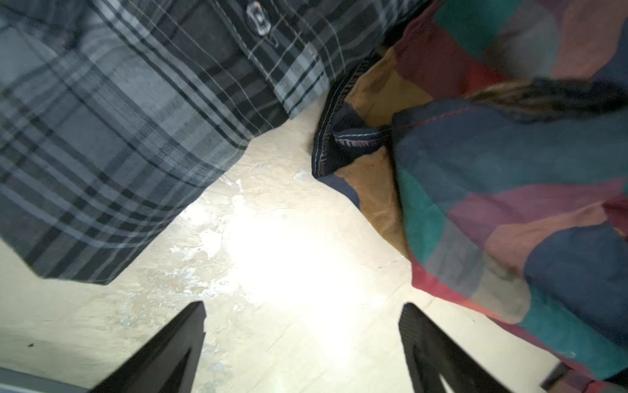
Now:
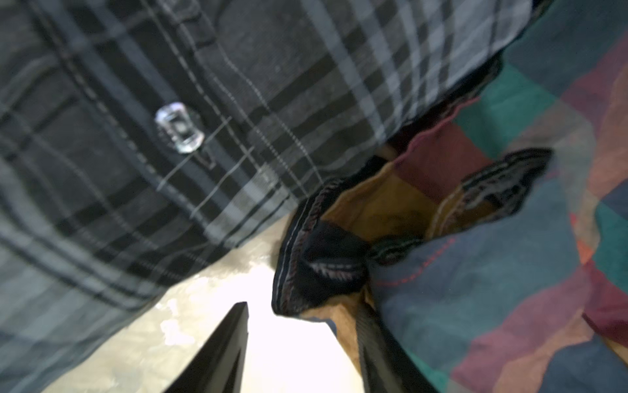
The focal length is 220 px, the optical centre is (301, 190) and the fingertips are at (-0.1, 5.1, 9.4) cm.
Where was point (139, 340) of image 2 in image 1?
[216, 210]
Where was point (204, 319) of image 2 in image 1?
[263, 195]
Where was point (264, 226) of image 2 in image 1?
[307, 98]
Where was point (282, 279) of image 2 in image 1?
[318, 157]
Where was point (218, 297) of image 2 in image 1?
[270, 177]
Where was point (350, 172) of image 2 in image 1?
[363, 53]
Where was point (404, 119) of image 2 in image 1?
[399, 12]
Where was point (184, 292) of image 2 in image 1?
[248, 173]
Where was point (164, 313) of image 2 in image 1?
[234, 190]
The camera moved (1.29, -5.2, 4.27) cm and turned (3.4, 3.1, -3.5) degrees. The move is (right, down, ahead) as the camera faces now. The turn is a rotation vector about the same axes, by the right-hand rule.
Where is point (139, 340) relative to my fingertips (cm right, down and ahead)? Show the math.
Same point in image 1: (216, 210)
Lens distortion: small
Corrected for the turn = (216, 210) rotated by (-3.4, -3.1, 3.5) degrees = (200, 218)
Shift in y = 218 - 340 = -122 px
Pixels from centre = 218 - 190 = 28 px
Depth = (focal length * move down - pixels from centre * move ahead) / shift = (220 * (-5.2) - 28 * 4.27) / (-122) = (-1144 - 119.56) / (-122) = -1263.56 / (-122) = 10.4 cm
Right of the camera ~ -7.7 cm
Down from the camera ~ 6.7 cm
From the fingertips = (right, down, depth) - fingertips = (-7.7, 6.7, 10.4) - (-0.1, 5.1, 9.4) = (-7.6, 1.6, 1.0) cm
Would the fingertips close on that exact spot? no
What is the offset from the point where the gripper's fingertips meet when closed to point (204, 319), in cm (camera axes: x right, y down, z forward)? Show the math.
Same point in image 1: (263, 195)
Lens distortion: small
Corrected for the turn = (263, 195) rotated by (-3.4, -3.1, 3.5) degrees = (250, 205)
Shift in y = 205 - 319 = -114 px
Pixels from centre = 205 - 190 = 15 px
Depth = (focal length * move down - pixels from centre * move ahead) / shift = (220 * (-5.2) - 15 * 4.27) / (-114) = (-1144 - 64.05) / (-114) = -1208.05 / (-114) = 10.6 cm
Right of the camera ~ -4.6 cm
Down from the camera ~ 5.9 cm
From the fingertips = (right, down, depth) - fingertips = (-4.6, 5.9, 10.6) - (-0.1, 5.1, 9.4) = (-4.5, 0.8, 1.2) cm
Would the fingertips close on that exact spot? maybe
